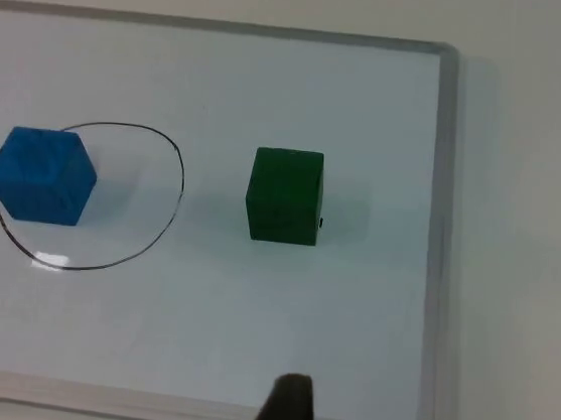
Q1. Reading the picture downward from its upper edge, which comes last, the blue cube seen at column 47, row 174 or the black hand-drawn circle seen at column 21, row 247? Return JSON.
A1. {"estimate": "the black hand-drawn circle"}

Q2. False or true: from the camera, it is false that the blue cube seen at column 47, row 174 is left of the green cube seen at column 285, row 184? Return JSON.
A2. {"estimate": "false"}

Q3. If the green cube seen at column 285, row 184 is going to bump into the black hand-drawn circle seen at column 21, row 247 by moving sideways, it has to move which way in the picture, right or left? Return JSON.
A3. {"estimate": "left"}

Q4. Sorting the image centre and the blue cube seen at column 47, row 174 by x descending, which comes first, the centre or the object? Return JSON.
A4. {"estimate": "the centre"}

